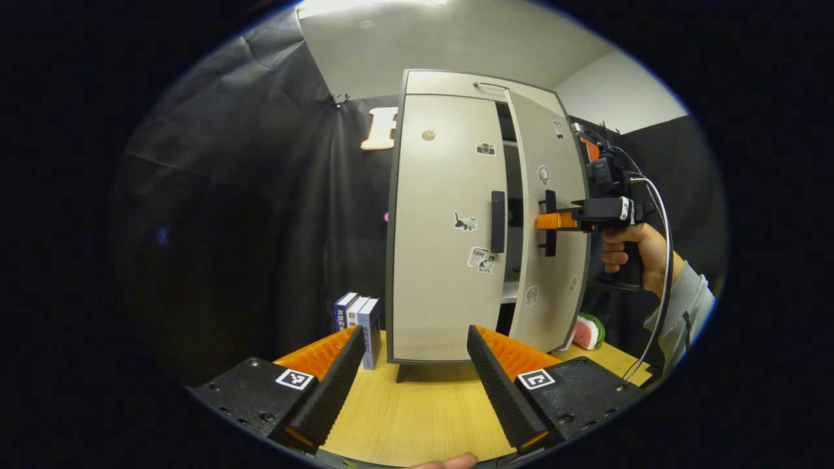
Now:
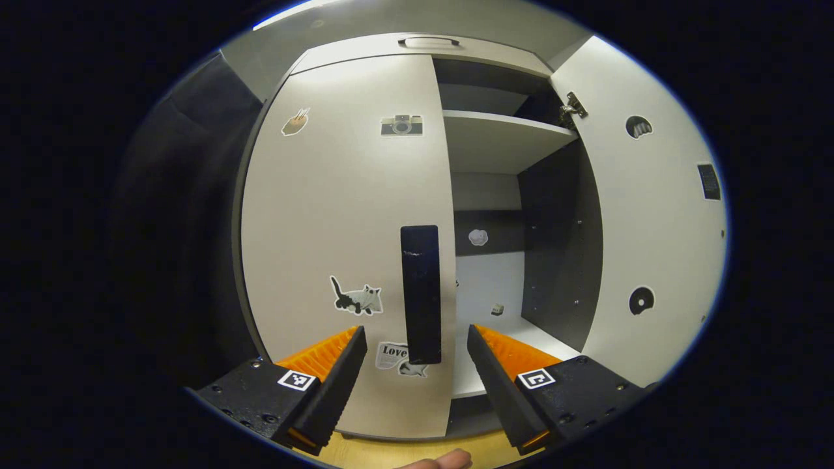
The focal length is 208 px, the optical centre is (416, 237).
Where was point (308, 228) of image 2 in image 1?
[444, 188]
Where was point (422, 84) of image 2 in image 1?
[492, 123]
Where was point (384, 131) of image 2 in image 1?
[478, 151]
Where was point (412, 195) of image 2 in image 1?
[490, 180]
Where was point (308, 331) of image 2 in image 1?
[434, 241]
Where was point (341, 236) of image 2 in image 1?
[461, 193]
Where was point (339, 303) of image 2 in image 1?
[456, 225]
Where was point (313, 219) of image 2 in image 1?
[447, 185]
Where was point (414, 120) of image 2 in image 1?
[491, 147]
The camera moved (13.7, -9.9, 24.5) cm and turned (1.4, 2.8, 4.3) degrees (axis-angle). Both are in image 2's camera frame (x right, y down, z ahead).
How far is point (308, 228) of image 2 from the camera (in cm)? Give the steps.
Same point in image 1: (444, 188)
Lens distortion: too large to triangulate
Depth by eye: about 18.7 cm
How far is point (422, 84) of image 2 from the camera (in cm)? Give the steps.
Same point in image 1: (492, 123)
Lens distortion: too large to triangulate
Depth by eye: about 19.7 cm
